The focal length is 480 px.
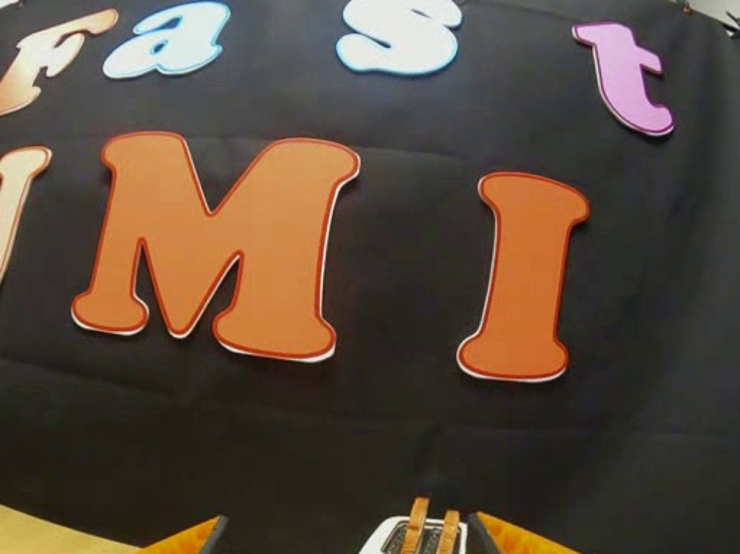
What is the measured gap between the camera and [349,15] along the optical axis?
2.180 ft

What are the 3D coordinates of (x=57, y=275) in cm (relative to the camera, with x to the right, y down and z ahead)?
(-42.5, -1.2, 53.2)

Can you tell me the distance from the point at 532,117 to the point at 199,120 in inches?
18.77

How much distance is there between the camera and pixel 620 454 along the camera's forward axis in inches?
21.14

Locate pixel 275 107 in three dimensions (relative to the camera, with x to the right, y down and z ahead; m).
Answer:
(-0.127, -0.269, 0.598)

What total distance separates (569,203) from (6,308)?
814 mm

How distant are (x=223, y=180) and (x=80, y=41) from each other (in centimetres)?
51.2

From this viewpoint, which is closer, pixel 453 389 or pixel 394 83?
pixel 453 389

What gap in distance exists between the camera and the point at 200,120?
1.930 ft

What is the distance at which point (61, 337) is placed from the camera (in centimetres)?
52.0

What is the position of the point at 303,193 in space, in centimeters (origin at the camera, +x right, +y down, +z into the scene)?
(-8.1, -11.9, 56.2)

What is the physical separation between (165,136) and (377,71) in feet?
1.04

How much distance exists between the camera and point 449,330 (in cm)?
55.7

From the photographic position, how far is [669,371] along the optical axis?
55.2 centimetres

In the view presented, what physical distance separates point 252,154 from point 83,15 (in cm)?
60.6

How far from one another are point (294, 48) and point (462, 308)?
0.51 m

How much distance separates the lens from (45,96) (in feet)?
1.96

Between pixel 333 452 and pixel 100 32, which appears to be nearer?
pixel 333 452

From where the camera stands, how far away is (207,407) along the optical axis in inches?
20.81

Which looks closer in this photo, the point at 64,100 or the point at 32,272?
the point at 32,272

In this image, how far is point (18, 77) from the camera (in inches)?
24.36
